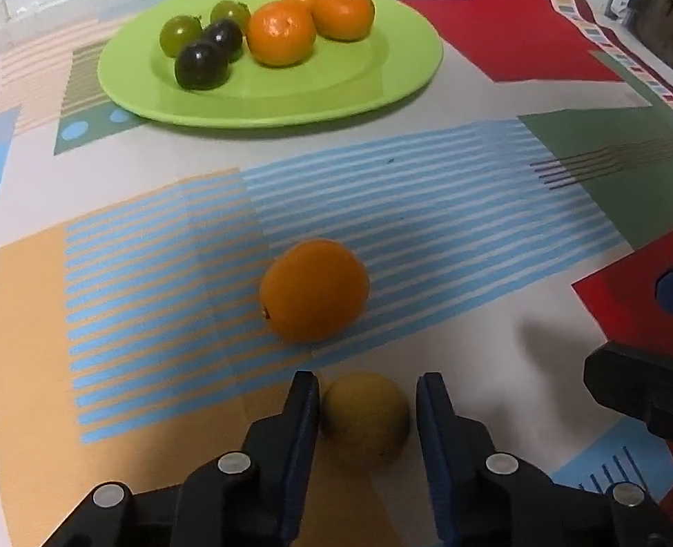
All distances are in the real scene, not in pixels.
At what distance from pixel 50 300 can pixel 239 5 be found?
21.6 centimetres

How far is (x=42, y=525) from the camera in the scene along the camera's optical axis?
0.095 meters

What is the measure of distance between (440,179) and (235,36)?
0.146 meters

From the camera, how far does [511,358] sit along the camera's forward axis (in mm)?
141

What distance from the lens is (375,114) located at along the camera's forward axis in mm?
213

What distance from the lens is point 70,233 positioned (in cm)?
15.9

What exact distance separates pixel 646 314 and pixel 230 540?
0.187 meters

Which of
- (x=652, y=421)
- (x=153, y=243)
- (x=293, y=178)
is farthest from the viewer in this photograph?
(x=293, y=178)

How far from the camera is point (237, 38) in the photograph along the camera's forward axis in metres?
0.216

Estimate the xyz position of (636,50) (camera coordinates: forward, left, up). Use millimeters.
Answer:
(366, -359, 275)

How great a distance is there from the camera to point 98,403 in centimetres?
12.1

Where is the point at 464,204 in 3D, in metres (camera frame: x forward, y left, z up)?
(0.181, -0.057, 0.031)

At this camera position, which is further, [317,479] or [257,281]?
[257,281]

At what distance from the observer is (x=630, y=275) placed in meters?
0.167

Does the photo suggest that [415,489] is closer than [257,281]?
Yes

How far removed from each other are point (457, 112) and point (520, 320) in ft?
0.435

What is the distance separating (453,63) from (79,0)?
29.8 centimetres

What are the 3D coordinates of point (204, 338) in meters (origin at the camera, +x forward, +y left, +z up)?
(0.138, 0.045, -0.022)

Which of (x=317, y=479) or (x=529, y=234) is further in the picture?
(x=529, y=234)

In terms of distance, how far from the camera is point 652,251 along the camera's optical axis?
0.582ft

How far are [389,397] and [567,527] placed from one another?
2.28 inches

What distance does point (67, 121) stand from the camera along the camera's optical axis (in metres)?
0.203

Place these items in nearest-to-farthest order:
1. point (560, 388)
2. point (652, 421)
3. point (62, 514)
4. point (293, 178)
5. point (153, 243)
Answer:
point (652, 421) → point (62, 514) → point (560, 388) → point (153, 243) → point (293, 178)
